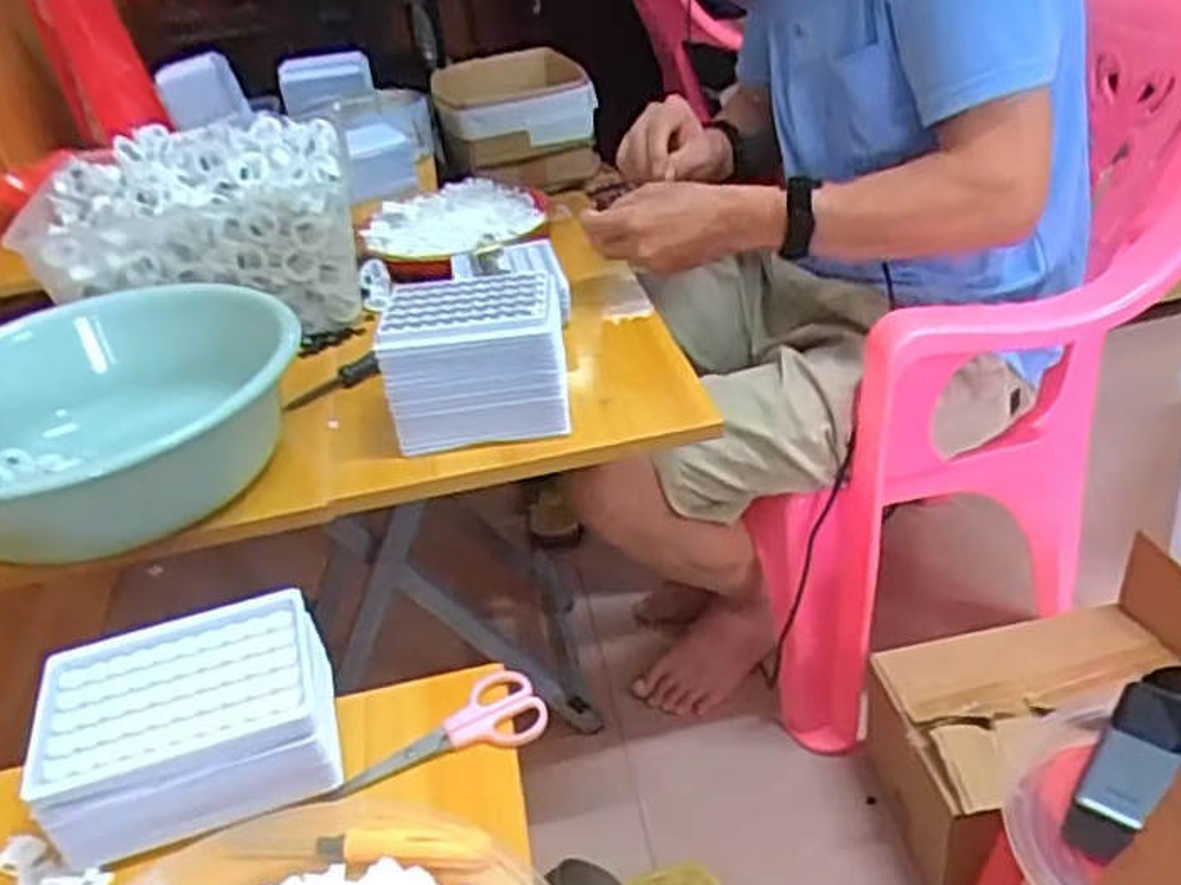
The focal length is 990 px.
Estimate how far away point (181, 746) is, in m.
0.477
